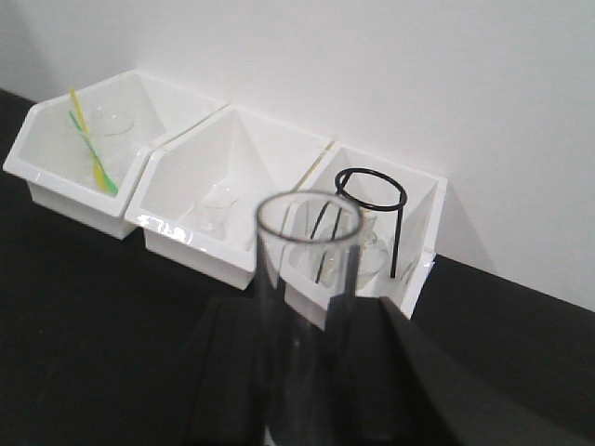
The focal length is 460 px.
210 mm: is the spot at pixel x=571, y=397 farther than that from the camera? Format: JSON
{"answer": true}
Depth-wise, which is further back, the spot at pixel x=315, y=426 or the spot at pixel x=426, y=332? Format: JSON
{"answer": "spot at pixel x=426, y=332"}
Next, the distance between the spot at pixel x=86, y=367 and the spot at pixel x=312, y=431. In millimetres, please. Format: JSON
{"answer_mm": 375}
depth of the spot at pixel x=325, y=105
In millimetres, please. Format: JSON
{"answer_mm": 609}
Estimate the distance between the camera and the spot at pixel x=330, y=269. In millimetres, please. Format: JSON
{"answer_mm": 101}
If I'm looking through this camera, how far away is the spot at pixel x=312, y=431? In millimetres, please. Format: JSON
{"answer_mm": 97}
